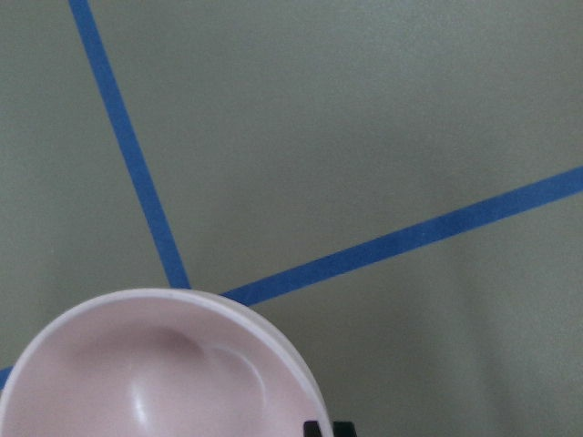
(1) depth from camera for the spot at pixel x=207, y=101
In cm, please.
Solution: 20.2
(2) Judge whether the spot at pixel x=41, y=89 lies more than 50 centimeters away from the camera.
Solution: nope
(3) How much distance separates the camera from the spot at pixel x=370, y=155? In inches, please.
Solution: 7.5
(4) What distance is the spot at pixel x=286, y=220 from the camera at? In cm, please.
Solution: 19.6
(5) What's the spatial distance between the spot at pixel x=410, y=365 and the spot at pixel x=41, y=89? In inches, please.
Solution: 9.0
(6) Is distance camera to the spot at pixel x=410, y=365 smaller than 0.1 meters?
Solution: nope
